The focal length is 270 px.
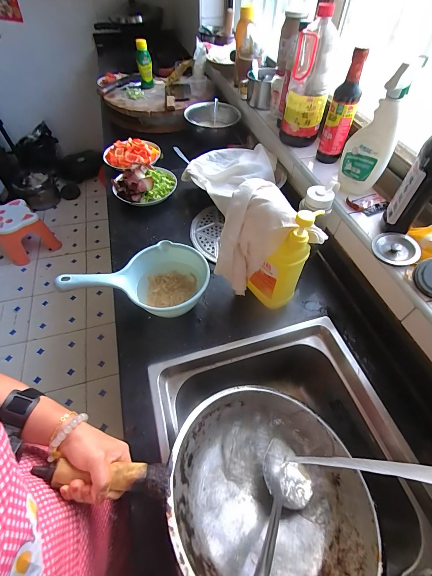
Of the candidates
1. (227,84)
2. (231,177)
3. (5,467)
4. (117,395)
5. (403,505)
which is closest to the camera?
(5,467)

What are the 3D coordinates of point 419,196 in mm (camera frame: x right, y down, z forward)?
(376, -169, 502)

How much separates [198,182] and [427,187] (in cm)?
53.2

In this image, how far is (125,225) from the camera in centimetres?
79.0

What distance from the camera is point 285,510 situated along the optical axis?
455 mm

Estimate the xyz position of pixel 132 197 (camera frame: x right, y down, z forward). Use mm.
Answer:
(-247, -265, 801)

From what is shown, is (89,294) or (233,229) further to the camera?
(89,294)

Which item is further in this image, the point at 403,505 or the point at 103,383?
the point at 103,383

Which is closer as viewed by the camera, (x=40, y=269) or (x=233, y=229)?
(x=233, y=229)

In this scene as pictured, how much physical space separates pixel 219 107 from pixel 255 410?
1130 millimetres

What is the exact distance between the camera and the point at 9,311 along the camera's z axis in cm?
155.3

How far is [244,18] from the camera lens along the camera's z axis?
0.938 metres

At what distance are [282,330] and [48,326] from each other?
56.62 inches

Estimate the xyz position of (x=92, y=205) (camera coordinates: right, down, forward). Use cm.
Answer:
(-99.2, -66.3, 218.2)

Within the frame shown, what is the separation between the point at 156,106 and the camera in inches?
43.17

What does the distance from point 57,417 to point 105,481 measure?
10.7 centimetres

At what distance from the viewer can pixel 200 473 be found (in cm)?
45.2

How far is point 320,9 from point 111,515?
110.8 centimetres

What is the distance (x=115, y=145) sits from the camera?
0.951 meters

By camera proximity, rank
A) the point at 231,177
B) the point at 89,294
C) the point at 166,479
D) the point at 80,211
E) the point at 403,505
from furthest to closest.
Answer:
the point at 80,211 > the point at 89,294 > the point at 231,177 > the point at 403,505 > the point at 166,479

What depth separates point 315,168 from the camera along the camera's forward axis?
77.9 centimetres

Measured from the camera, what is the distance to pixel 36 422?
35.4cm

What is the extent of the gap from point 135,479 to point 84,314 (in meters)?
1.376
